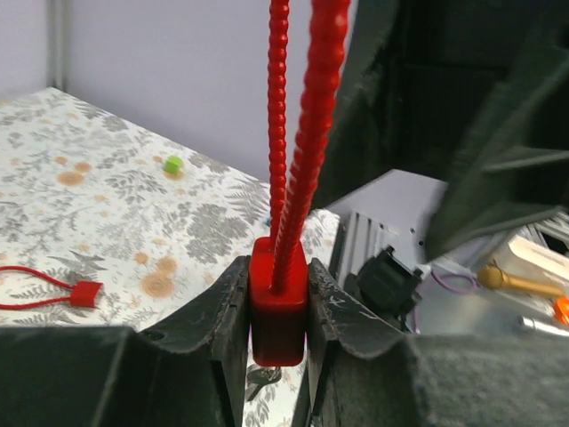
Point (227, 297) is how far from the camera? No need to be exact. 0.10 m.
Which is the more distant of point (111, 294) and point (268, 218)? Point (268, 218).
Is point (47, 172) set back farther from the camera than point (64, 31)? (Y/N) N.
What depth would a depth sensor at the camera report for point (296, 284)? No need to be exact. 0.11 m.
